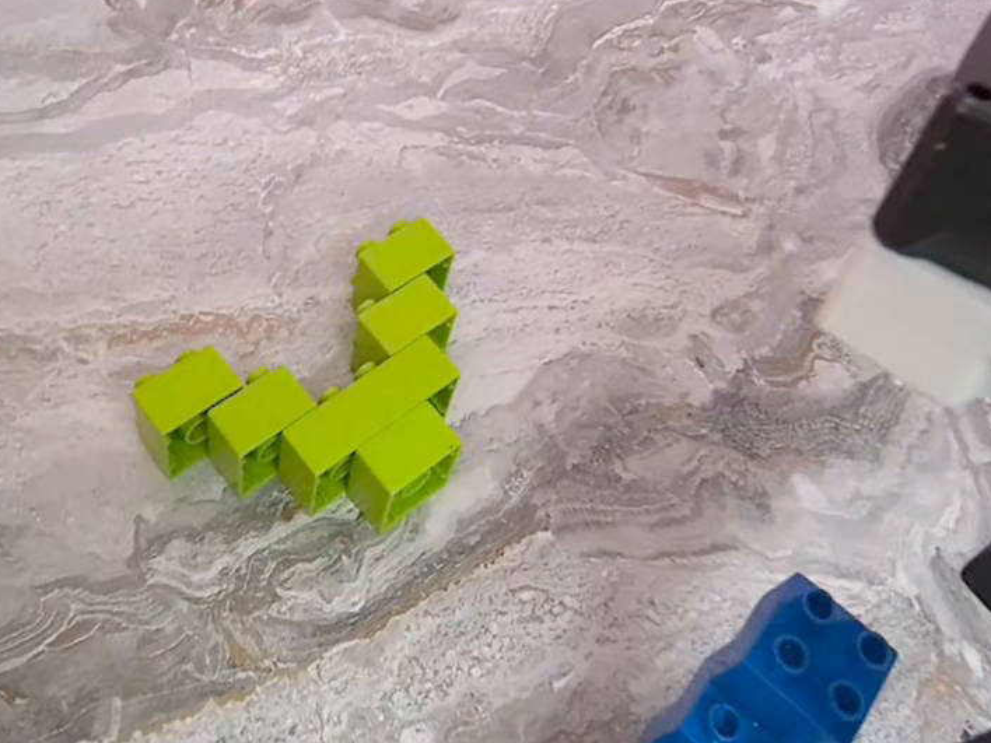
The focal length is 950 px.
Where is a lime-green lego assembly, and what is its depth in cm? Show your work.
Position in the image: (403, 462)
Edges: (356, 502), (450, 429)
Span in the image = √((450 − 356)² + (502 − 429)²) = 119 px
Actual span ≈ 3.9 cm
Depth = focal length × actual span ÷ span in the image = 950 × 3.9 ÷ 119 = 31.1 cm
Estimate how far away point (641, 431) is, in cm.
36.3
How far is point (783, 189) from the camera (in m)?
0.430
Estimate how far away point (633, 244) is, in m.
0.406
